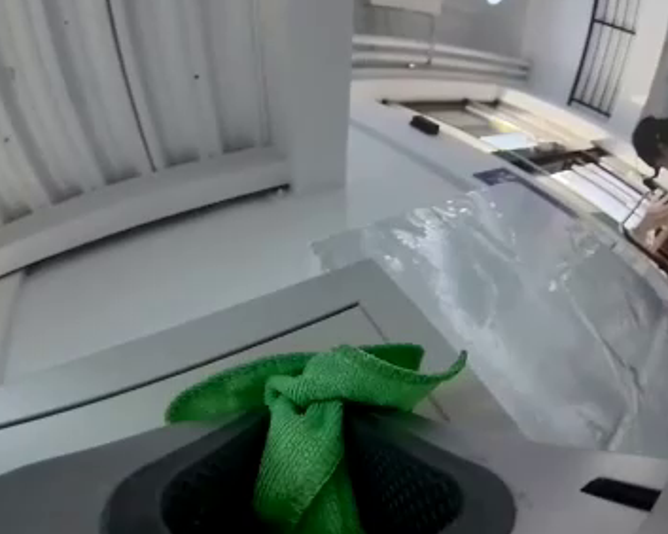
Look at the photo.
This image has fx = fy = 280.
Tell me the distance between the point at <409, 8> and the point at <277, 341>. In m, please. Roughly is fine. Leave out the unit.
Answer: 4.76
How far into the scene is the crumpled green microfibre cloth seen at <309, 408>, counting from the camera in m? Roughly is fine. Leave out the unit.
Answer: 0.09
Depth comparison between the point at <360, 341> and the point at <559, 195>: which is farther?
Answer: point at <559, 195>
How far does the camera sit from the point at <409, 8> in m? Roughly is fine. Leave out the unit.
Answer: 3.11
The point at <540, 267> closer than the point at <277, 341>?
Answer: No.
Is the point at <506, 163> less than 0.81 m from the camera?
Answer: No.
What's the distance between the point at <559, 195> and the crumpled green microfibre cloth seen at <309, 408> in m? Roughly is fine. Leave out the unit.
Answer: 1.69
